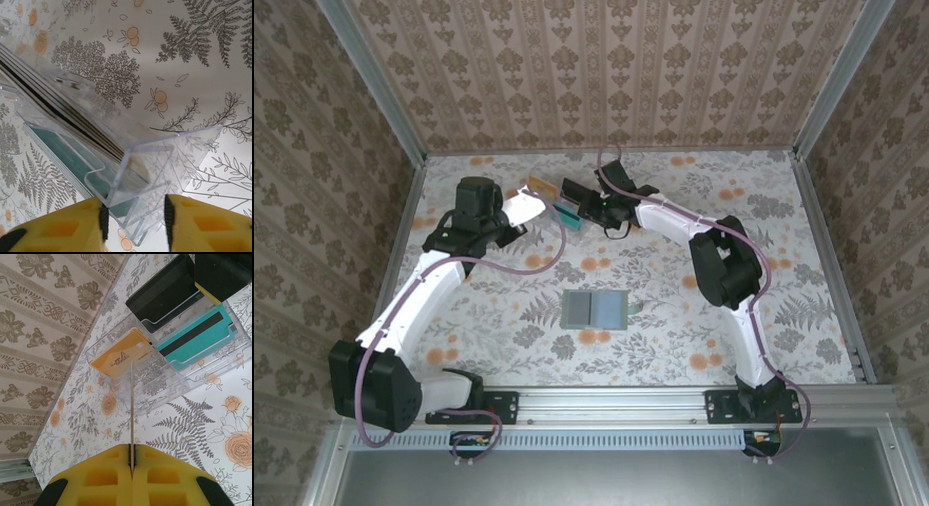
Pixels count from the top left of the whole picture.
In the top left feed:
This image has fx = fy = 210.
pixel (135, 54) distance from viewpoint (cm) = 16.8
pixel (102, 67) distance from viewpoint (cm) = 19.2
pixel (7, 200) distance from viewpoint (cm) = 34.6
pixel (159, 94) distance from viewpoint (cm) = 15.6
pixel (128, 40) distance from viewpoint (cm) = 17.2
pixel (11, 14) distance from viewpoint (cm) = 29.7
